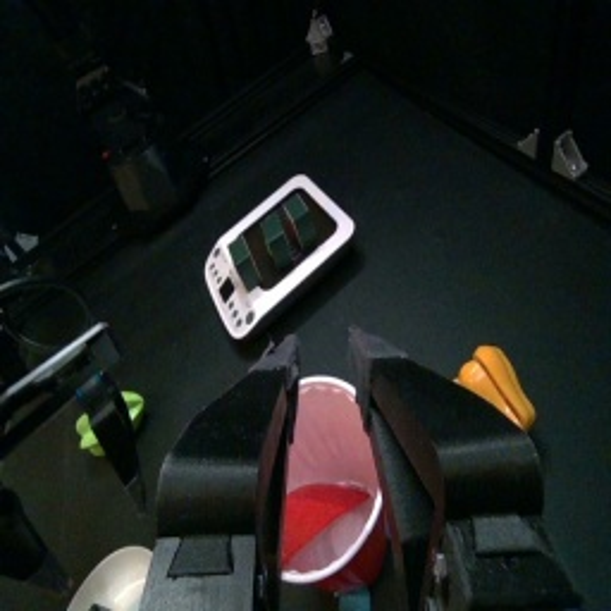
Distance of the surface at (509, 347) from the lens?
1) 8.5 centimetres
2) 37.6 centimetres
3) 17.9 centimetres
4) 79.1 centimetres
2)

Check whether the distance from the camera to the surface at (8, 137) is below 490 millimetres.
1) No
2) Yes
1)

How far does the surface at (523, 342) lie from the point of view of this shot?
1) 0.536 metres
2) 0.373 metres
2)

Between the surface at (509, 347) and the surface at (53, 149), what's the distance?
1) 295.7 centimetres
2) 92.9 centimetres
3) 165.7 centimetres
2)

